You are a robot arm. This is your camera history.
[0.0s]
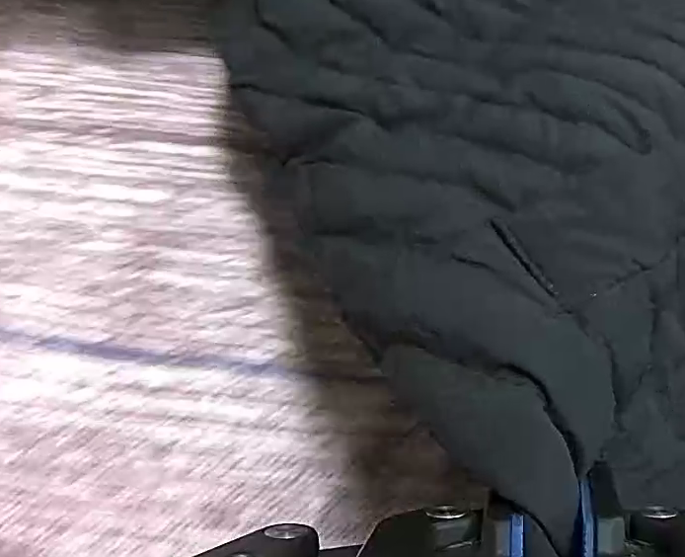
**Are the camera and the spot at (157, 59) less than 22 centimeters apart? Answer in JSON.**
{"estimate": false}

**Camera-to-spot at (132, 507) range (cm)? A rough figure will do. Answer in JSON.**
{"estimate_cm": 23}

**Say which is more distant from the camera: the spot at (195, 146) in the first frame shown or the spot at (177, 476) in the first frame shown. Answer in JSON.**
{"estimate": "spot at (195, 146) in the first frame shown"}

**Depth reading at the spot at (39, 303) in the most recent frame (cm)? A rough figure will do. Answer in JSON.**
{"estimate_cm": 26}

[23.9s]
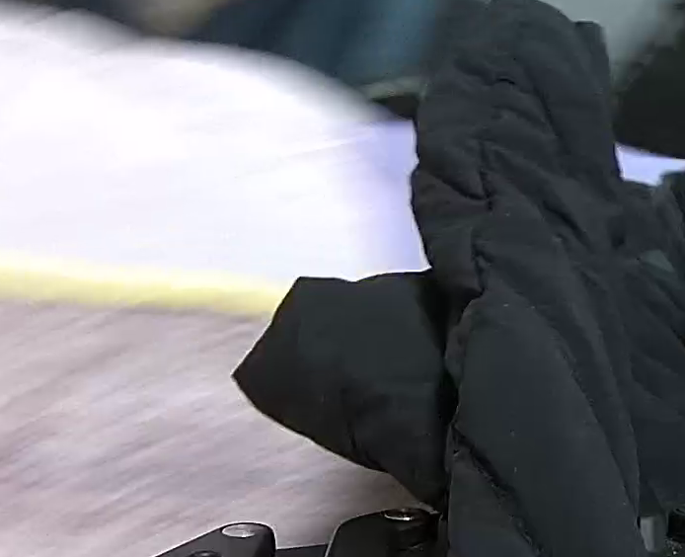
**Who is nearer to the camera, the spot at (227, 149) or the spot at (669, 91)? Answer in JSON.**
{"estimate": "spot at (227, 149)"}

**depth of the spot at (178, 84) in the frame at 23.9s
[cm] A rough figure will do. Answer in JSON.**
{"estimate_cm": 42}

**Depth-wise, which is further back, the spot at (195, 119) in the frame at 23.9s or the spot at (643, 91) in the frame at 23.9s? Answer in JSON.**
{"estimate": "spot at (643, 91) in the frame at 23.9s"}

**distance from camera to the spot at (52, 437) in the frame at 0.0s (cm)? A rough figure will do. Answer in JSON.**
{"estimate_cm": 24}

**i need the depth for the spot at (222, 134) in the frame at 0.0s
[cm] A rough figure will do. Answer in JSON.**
{"estimate_cm": 29}

